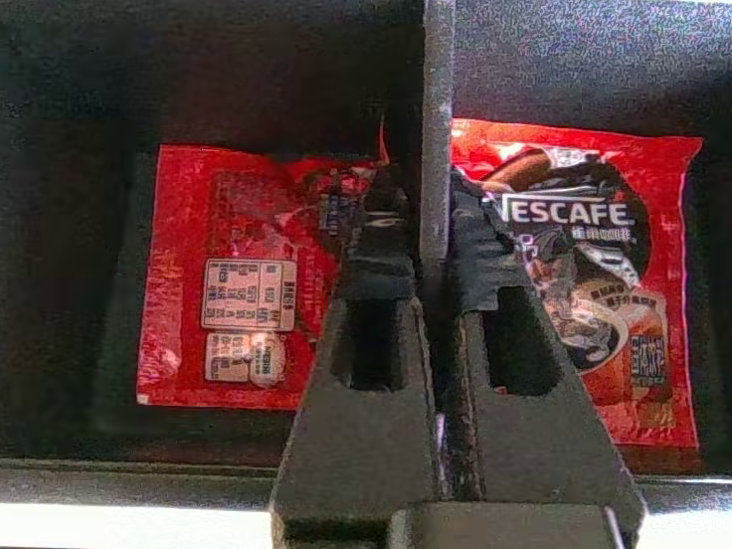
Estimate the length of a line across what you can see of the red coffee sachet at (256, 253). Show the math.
True size: about 7.4 cm
Edges: (240, 407), (267, 157)
Size in the image = sqrt((267 - 240)^2 + (407 - 157)^2) = 251 px
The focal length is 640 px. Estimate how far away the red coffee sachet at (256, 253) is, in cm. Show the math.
Depth = focal length * true size / size in the image = 640 * 7.4 / 251 = 18.9 cm
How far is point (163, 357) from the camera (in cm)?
18.2
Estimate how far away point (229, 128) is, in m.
0.18
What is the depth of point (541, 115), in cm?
18.7
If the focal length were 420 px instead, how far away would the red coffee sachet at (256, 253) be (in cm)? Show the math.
Depth = focal length * true size / size in the image = 420 * 7.4 / 251 = 12.4 cm
